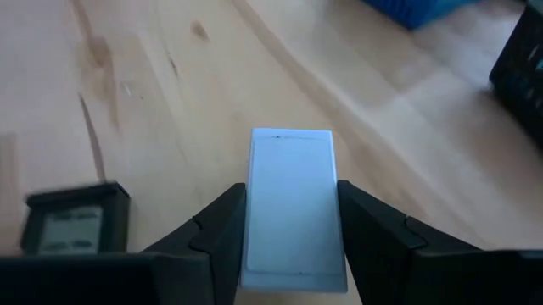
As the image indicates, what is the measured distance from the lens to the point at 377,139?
0.15 metres

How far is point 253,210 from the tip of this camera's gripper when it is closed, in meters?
0.02

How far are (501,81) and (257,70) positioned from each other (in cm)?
15.1

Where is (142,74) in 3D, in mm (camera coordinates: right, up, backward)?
(-79, 48, -172)

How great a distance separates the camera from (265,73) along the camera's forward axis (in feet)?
0.58

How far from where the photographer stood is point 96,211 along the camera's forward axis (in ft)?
0.37

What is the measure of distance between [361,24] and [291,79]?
0.283ft

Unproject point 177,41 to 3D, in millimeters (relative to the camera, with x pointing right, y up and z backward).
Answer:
(-64, 76, -190)

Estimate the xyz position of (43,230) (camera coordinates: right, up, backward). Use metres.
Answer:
(-0.089, -0.031, -0.107)

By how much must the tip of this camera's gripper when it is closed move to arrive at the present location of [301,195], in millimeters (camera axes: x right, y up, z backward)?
(1, 2, 7)

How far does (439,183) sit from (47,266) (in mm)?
156

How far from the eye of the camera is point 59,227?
10.8 centimetres

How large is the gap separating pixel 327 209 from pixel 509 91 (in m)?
0.15

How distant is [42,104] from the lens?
0.15 meters

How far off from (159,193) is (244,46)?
11.7cm

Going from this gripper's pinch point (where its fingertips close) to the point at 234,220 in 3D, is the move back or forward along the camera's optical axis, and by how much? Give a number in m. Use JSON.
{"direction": "back", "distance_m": 0.028}

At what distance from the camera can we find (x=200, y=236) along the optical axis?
0.215 ft

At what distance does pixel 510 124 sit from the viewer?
165 millimetres

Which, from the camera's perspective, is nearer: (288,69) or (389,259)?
(389,259)

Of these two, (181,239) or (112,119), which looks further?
(112,119)

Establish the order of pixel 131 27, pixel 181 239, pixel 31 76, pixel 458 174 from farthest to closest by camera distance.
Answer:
1. pixel 131 27
2. pixel 31 76
3. pixel 458 174
4. pixel 181 239

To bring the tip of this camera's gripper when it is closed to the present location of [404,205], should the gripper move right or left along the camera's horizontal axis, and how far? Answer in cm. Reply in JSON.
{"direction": "right", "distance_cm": 5.4}

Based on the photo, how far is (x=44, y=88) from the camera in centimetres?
16.1

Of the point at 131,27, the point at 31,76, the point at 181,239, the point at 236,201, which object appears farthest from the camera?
the point at 131,27

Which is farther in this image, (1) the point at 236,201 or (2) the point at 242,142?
(2) the point at 242,142

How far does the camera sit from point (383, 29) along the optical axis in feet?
0.70

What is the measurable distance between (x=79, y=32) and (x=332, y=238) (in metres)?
0.21
